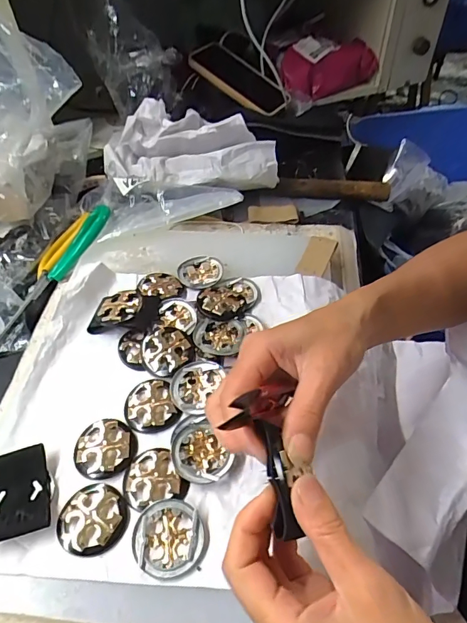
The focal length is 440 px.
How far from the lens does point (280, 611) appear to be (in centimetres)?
19.1

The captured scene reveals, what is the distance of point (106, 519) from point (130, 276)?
230 mm

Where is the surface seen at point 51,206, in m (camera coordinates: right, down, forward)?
(-0.225, -0.129, 0.549)

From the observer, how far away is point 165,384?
1.154ft

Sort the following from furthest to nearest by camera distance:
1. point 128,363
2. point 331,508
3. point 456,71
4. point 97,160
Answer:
point 456,71
point 97,160
point 128,363
point 331,508

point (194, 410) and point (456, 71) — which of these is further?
point (456, 71)

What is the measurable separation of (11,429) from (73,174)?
41.4cm

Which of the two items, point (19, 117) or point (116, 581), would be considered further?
point (19, 117)

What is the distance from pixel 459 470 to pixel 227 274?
25.4 cm

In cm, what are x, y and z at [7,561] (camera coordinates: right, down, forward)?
(-14.2, 15.7, 27.5)

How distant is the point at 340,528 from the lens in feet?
0.674

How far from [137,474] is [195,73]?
62.8cm

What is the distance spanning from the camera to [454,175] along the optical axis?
2.852 feet

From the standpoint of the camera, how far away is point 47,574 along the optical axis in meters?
0.268

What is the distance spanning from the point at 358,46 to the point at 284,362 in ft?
2.320

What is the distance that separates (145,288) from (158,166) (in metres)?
0.189

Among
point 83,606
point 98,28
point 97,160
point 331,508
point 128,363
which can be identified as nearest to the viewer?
point 331,508

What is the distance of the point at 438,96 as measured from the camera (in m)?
2.230

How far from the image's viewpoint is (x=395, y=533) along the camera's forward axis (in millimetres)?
288

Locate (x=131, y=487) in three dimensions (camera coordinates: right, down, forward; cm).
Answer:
(-6.9, 11.9, 29.8)

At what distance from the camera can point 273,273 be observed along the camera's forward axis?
430 mm

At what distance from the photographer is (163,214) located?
489mm

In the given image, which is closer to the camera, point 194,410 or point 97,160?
point 194,410
